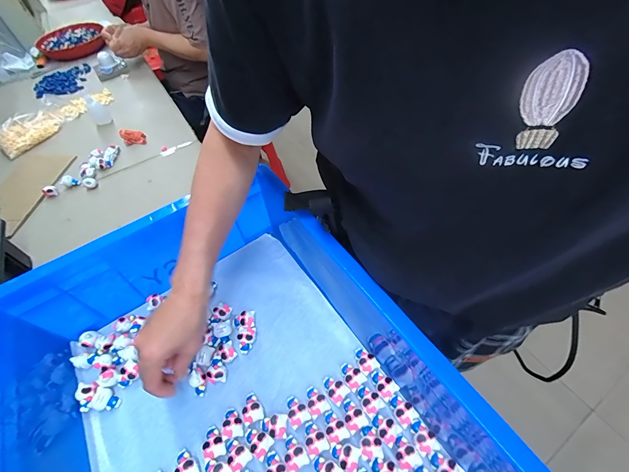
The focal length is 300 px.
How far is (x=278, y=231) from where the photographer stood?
0.550 metres

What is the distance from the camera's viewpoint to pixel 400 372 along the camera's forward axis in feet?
1.277

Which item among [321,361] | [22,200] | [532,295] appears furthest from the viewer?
[22,200]

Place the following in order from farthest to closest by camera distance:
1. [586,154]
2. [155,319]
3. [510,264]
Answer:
[155,319] > [510,264] > [586,154]

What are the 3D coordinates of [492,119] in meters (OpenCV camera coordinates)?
(0.097, -0.063, 0.162)

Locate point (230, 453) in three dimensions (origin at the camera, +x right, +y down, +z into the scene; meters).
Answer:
(-0.097, 0.252, 0.346)

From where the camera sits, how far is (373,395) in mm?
372

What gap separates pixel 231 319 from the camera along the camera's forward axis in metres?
0.452

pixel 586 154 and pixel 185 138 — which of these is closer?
pixel 586 154

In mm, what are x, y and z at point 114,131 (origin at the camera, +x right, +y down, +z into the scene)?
(-533, -278, 799)

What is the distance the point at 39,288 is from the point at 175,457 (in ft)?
0.878

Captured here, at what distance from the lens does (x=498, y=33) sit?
13.5 centimetres

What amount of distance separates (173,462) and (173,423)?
1.63 inches

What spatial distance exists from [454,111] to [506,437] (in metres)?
0.258

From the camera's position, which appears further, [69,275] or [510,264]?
[69,275]

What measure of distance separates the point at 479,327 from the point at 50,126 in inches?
42.89

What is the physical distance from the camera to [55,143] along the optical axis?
2.611 feet

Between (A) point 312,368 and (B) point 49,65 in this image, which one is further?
(B) point 49,65

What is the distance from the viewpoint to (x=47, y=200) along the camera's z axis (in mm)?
654

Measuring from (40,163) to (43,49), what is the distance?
67.9 centimetres

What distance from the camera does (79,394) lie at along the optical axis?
1.295 ft

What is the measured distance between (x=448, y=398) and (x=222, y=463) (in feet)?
0.910

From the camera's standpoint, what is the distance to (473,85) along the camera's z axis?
0.153 m
